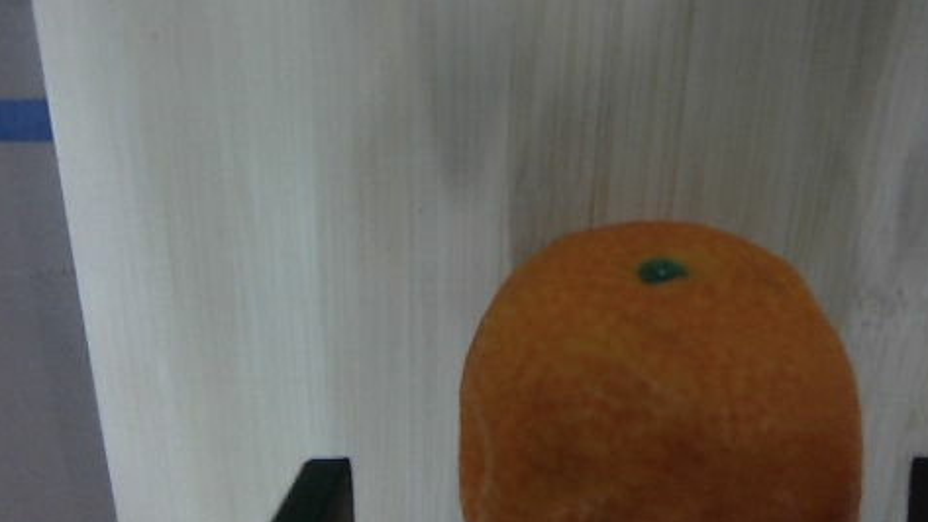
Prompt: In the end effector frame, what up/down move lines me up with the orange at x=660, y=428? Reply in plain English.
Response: In the gripper's frame, the orange at x=660, y=428 sits relative to its pointing line, up or down, at 2.1 cm up.

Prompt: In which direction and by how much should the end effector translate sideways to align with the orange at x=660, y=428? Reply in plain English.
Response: Measured sideways from the fingers, the position of the orange at x=660, y=428 is 0.3 cm right.

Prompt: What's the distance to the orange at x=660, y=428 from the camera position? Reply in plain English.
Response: In camera coordinates, the orange at x=660, y=428 has a depth of 13.3 cm.

